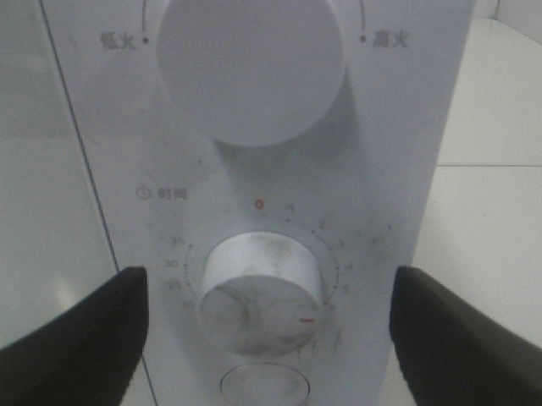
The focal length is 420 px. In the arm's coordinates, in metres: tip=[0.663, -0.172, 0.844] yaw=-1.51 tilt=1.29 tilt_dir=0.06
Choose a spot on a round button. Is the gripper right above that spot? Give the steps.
Round button: at (265, 386)
Going straight down, the gripper lands at: (271, 296)
Gap right in the picture ≈ -0.001 m
Gap up in the picture ≈ 0.009 m (as if seen from straight overhead; perspective puts the point's pixel below the landing spot)
Picture right, in the arm's axes = (cos(yaw), sin(yaw)) = (cos(-1.51), sin(-1.51)) = (0.061, -0.998)
Picture up, in the arm's axes = (-sin(yaw), cos(yaw)) = (0.998, 0.061)
Move = gap right × picture right + gap up × picture up = -0.001 × (0.061, -0.998) + 0.009 × (0.998, 0.061) = (0.009, 0.002) m
Target = tip + move = (0.663, -0.172) + (0.009, 0.002) = (0.672, -0.170) m
Distance to move = √(0.009² + 0.002²) = 0.009 m
Lined up (within 0.02 m)? 0.009 < 0.02, so yes
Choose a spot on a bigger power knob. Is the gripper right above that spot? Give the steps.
Bigger power knob: at (251, 67)
Going straight down, the gripper lands at: (271, 296)
Gap right in the picture ≈ -0.005 m
Gap up in the picture ≈ 0.001 m
Picture right, in the arm's axes = (cos(yaw), sin(yaw)) = (cos(-1.51), sin(-1.51)) = (0.061, -0.998)
Picture up, in the arm's axes = (-sin(yaw), cos(yaw)) = (0.998, 0.061)
Move = gap right × picture right + gap up × picture up = -0.005 × (0.061, -0.998) + 0.001 × (0.998, 0.061) = (0.001, 0.005) m
Target = tip + move = (0.663, -0.172) + (0.001, 0.005) = (0.664, -0.167) m
Distance to move = √(0.001² + 0.005²) = 0.005 m
Lined up (within 0.02 m)? 0.005 < 0.02, so yes
